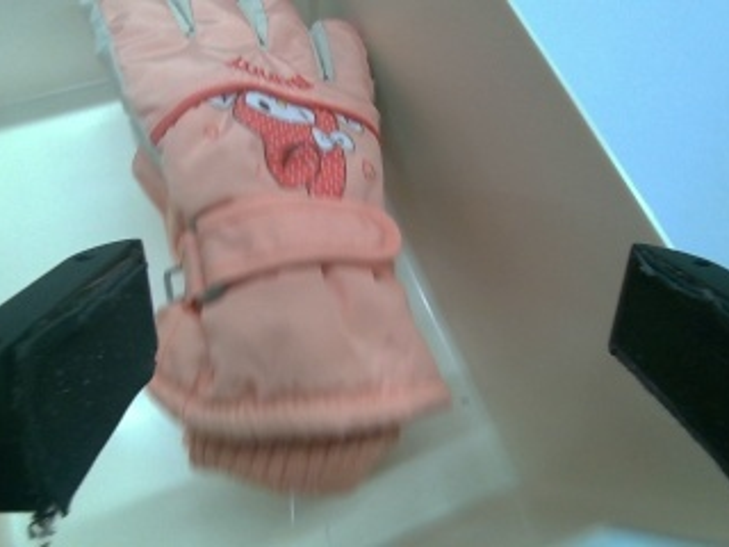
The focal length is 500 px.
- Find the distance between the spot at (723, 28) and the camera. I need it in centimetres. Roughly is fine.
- About 35 centimetres from the camera.
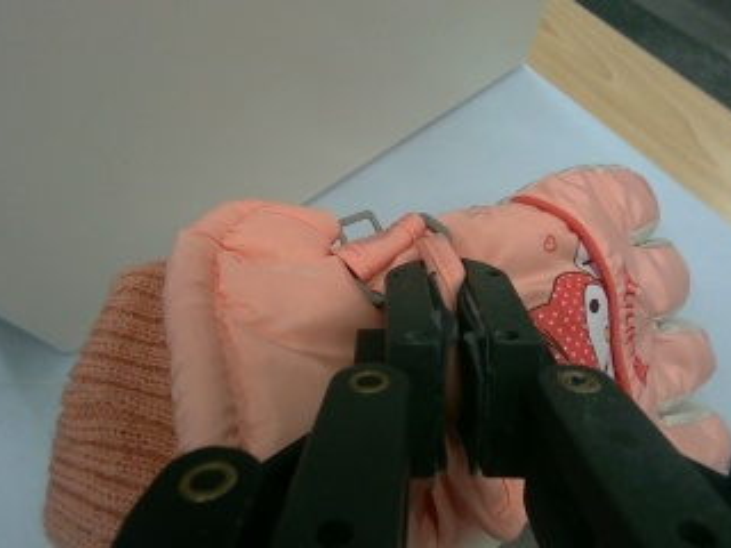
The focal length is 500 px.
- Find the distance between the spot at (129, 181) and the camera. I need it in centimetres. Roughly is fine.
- About 17 centimetres from the camera.
